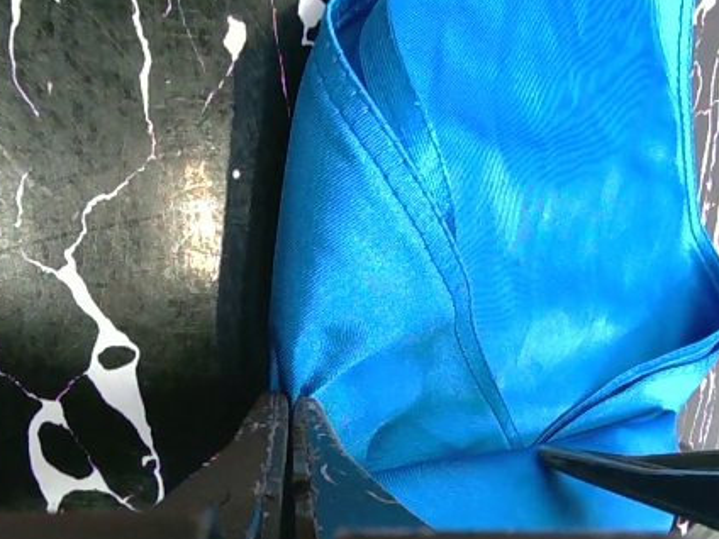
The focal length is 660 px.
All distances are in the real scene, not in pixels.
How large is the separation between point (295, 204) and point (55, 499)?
7.4 cm

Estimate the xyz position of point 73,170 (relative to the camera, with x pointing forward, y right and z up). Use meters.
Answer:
(0.111, -0.049, 0.017)

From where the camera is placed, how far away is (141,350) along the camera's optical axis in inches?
4.90

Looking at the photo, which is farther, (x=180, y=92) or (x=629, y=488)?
(x=629, y=488)

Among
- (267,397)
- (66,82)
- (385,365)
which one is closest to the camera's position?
(66,82)

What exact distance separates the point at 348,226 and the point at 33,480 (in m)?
0.08

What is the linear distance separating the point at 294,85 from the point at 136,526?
118mm

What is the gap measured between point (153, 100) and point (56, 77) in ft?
0.06

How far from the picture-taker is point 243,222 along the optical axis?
0.14 m

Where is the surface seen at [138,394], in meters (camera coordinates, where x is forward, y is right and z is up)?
(0.125, -0.043, -0.024)

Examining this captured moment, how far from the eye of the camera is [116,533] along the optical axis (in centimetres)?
3.7

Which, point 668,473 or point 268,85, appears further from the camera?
point 668,473

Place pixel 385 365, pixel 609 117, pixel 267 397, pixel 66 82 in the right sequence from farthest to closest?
1. pixel 609 117
2. pixel 385 365
3. pixel 267 397
4. pixel 66 82

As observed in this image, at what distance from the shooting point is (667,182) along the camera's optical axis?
264 millimetres

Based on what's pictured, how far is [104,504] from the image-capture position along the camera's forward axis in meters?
0.12

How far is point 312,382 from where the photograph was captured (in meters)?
0.14

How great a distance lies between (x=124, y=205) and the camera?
118 millimetres

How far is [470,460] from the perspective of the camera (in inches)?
7.47

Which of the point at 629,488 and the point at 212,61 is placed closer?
the point at 212,61

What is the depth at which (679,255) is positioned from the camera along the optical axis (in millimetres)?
284

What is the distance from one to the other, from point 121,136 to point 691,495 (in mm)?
153

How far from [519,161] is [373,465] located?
0.12 metres

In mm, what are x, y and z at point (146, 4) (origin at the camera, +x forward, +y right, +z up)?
(117, -37, 46)
